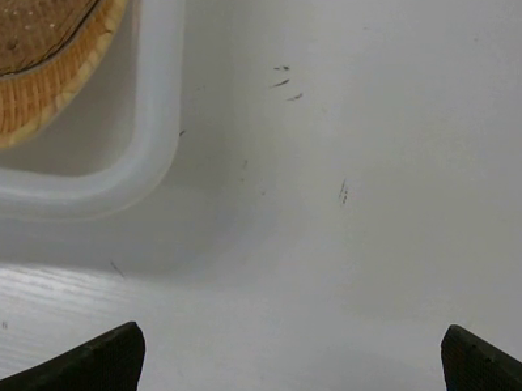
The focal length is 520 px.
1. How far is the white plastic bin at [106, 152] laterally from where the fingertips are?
5.1 inches to the left
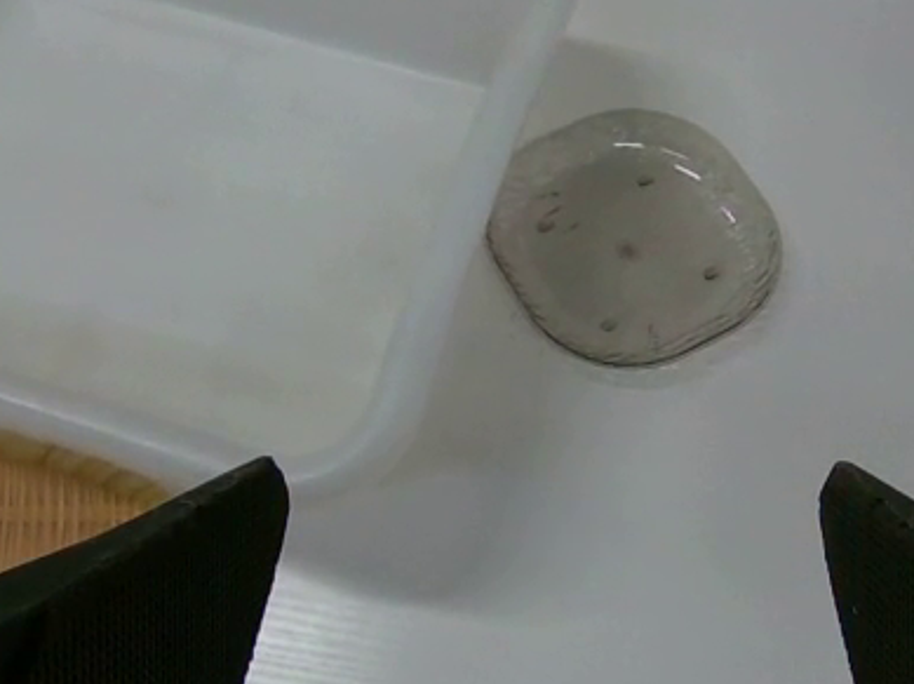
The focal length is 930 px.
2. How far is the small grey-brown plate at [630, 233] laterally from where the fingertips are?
1.1 inches to the right
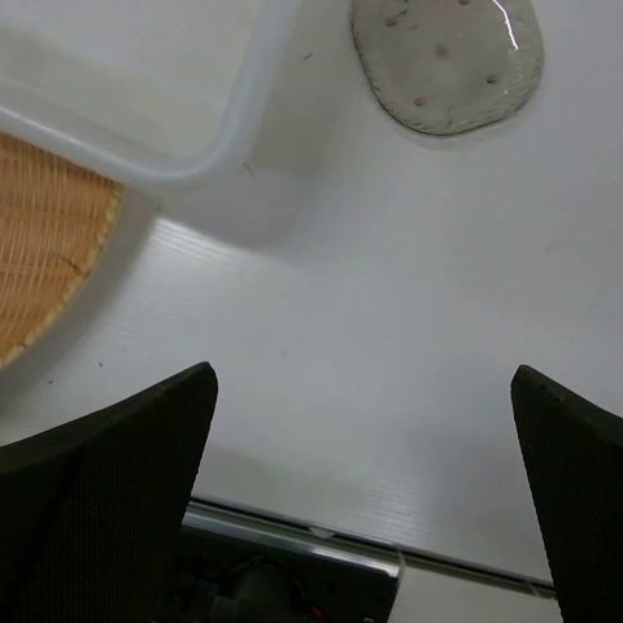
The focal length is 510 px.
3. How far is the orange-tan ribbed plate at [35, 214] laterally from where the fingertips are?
9.4 inches to the left
